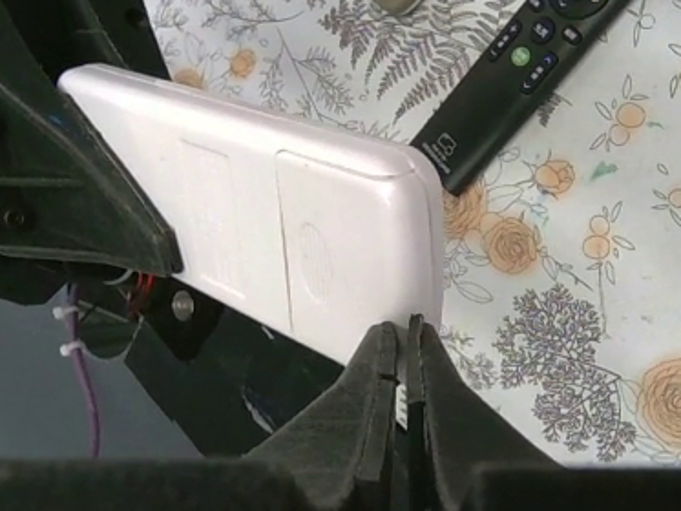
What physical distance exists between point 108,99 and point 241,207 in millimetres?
55

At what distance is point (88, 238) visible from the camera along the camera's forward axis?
0.716 feet

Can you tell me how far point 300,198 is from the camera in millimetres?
152

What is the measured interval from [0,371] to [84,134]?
503 mm

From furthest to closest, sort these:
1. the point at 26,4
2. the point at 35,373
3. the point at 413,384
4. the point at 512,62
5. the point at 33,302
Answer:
the point at 35,373
the point at 33,302
the point at 512,62
the point at 26,4
the point at 413,384

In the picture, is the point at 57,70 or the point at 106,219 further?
the point at 57,70

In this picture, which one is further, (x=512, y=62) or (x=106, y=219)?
(x=512, y=62)

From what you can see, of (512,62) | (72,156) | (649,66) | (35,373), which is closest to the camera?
(72,156)

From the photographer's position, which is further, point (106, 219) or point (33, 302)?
point (33, 302)

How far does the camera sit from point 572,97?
324 millimetres

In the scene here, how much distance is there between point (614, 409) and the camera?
31.3cm

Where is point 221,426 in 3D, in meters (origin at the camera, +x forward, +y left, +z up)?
(0.470, 0.075, -0.109)

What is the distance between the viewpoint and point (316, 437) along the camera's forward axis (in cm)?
8.8

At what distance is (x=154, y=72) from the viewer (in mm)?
229

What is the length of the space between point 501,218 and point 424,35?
0.107 meters

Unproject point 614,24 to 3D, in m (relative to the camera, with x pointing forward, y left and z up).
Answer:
(0.312, -0.124, 0.105)

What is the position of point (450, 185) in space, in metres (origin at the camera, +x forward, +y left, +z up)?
(0.349, -0.054, 0.035)

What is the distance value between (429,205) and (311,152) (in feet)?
0.087

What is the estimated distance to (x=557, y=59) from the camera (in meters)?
0.316

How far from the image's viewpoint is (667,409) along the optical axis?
299 mm

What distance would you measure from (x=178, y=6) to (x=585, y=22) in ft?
0.963

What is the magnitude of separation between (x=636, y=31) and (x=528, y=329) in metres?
0.145

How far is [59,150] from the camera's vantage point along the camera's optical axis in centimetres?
20.6
